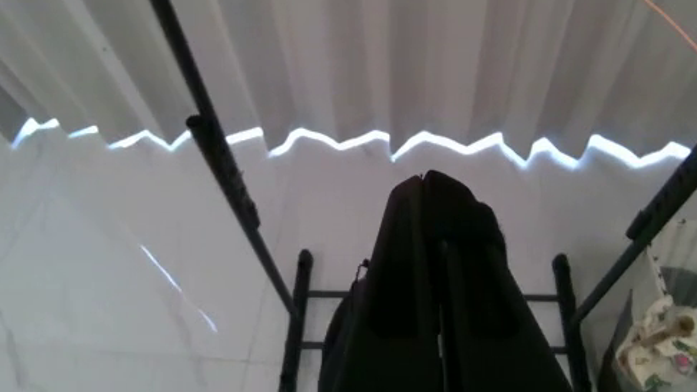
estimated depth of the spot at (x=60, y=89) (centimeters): 149
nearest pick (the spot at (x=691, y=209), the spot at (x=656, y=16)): spot at (x=656, y=16)
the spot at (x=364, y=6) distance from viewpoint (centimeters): 113
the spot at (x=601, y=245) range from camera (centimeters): 128
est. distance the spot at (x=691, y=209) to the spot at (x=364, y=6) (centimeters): 114
